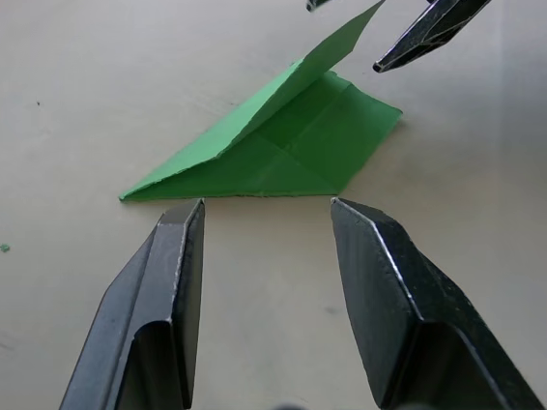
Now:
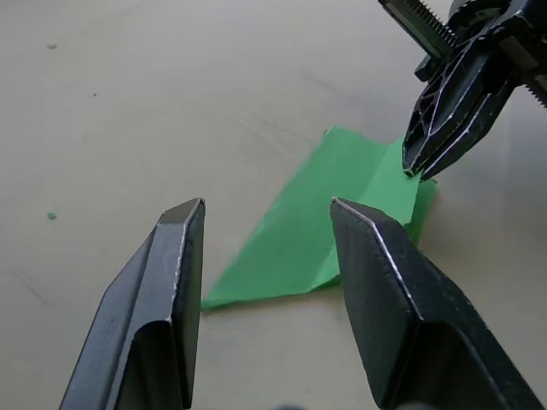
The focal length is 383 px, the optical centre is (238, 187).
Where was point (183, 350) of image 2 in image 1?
on the gripper
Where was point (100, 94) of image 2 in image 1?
[44, 101]
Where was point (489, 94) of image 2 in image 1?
moved
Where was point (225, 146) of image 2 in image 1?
[188, 136]
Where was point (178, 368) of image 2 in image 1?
on the gripper
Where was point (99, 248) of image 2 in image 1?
[61, 276]
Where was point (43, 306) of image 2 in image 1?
[5, 351]
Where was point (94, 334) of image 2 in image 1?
on the gripper
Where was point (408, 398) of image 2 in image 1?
on the gripper
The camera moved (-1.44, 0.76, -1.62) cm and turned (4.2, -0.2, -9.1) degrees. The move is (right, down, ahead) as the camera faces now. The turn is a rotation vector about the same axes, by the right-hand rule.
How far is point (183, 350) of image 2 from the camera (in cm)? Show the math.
Match in image 1: it moves with the camera, so can't triangulate
Depth by eye ≈ 6.3 cm
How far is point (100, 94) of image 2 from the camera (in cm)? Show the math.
Match in image 1: (44, 101)
Lens distortion: small
Without the rotation = (44, 101) rotated by (-4.2, 0.2, 9.1) degrees = (62, 101)
Disparity in x = 62 − 100 = -38 px
Pixels from centre = 62 − 238 = -176 px
Depth = (focal length × move right − pixels from centre × move ahead) / disparity = (383 × (-1.44) − (-176) × (-1.62)) / (-38) = (-551.52 − 285.12) / (-38) = -836.64 / (-38) = 22.0 cm
